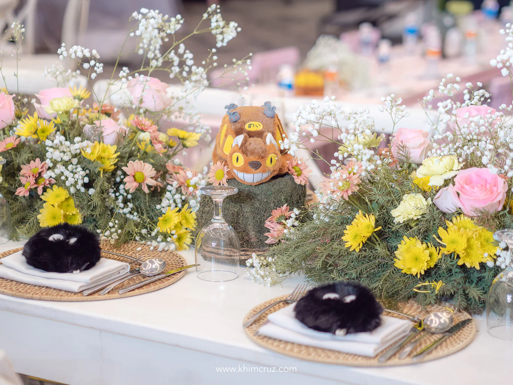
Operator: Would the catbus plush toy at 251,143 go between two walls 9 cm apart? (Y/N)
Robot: N
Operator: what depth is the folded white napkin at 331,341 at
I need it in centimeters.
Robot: approx. 118.0 cm
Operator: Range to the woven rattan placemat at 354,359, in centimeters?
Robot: approx. 115.9 cm
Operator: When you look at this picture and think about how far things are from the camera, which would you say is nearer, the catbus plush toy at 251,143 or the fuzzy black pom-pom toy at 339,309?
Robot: the fuzzy black pom-pom toy
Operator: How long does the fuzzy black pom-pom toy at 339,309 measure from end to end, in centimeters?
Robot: approx. 12.4 cm
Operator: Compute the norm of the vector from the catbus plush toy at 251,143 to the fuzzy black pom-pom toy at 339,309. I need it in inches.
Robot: approx. 15.8 in
